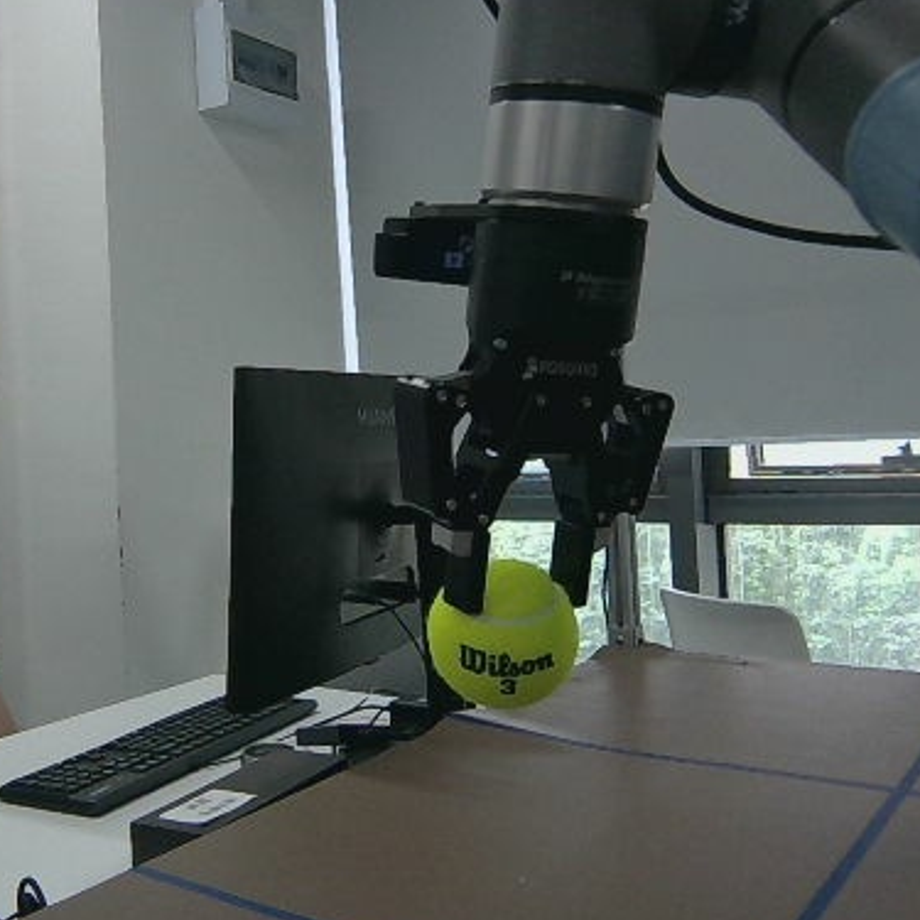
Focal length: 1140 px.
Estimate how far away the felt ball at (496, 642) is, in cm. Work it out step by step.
Actual span ~ 7.1 cm
Opposite edges: (442, 678), (567, 596)
Span in the image = sqrt((567 - 442)**2 + (678 - 596)**2) = 149 px
Depth = focal length * actual span / span in the image = 1140 * 7.1 / 149 = 54.3 cm
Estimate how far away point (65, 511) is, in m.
2.389
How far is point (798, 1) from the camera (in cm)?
45.5
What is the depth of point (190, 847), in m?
0.796
